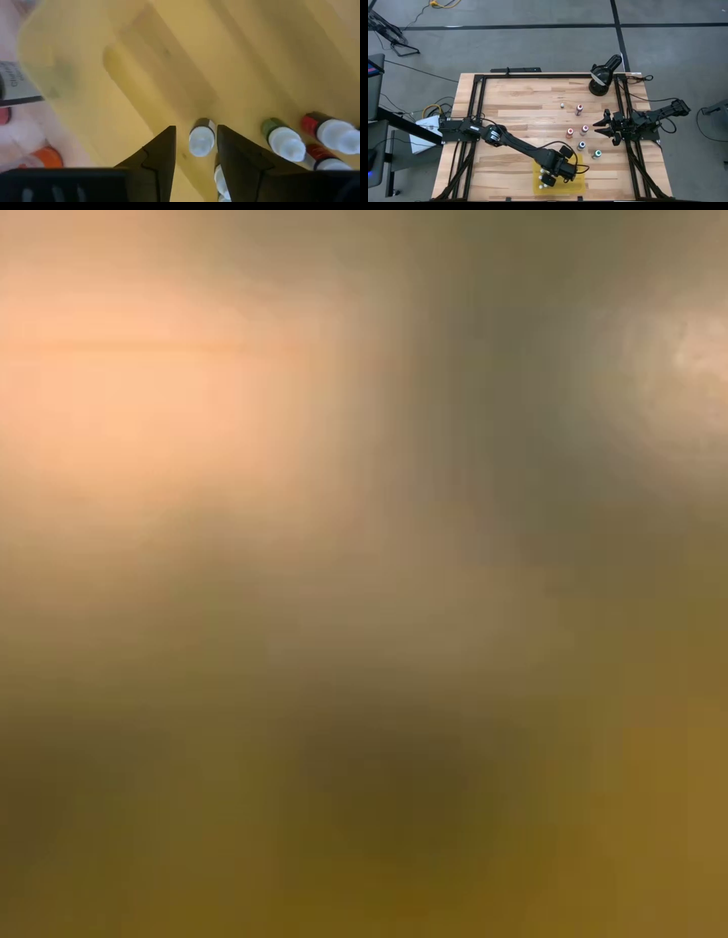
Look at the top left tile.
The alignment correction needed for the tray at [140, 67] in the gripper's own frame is 4.5 cm left and 3.1 cm up.
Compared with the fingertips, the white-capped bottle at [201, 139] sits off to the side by 0.3 cm right.
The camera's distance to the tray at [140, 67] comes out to 15.7 cm.
